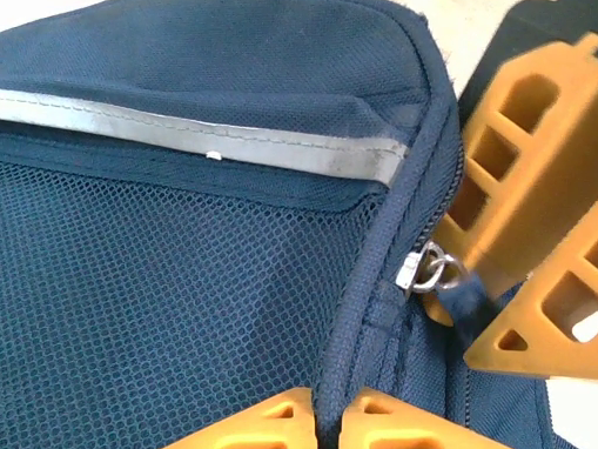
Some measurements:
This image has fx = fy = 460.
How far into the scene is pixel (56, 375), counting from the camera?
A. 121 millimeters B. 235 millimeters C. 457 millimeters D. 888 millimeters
A. 121 millimeters

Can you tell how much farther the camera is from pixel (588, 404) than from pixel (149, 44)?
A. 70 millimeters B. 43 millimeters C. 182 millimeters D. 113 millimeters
B. 43 millimeters

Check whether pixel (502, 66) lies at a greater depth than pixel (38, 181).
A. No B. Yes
A. No

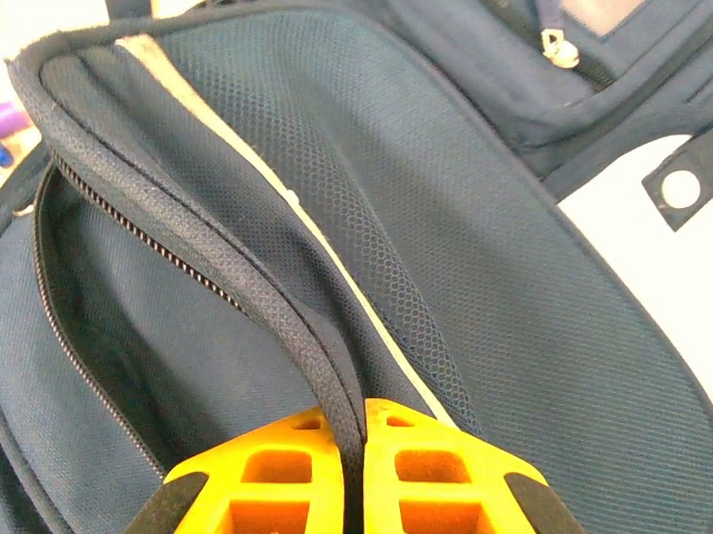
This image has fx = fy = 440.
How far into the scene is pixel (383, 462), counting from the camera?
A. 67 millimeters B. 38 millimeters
A. 67 millimeters

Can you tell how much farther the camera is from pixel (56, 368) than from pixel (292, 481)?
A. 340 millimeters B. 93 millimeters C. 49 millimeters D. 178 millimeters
C. 49 millimeters

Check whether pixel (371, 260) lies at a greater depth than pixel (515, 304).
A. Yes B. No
B. No

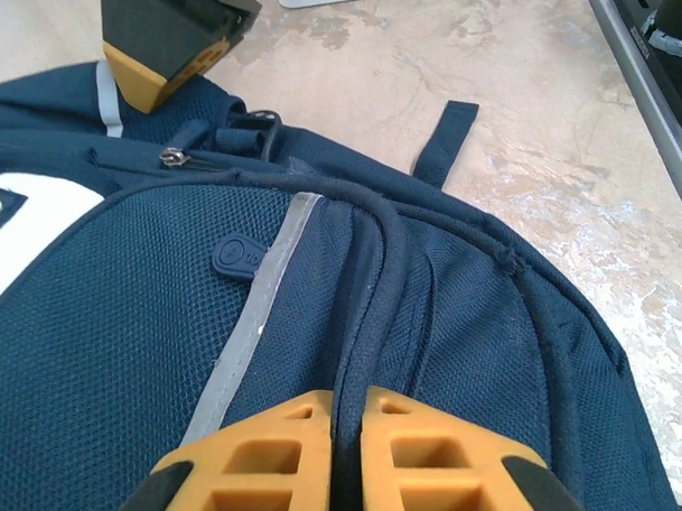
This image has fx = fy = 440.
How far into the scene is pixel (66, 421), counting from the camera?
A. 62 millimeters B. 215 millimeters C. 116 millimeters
C. 116 millimeters

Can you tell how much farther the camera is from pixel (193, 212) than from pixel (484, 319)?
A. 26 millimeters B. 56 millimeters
A. 26 millimeters

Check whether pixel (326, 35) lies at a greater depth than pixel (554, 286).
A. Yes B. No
A. Yes

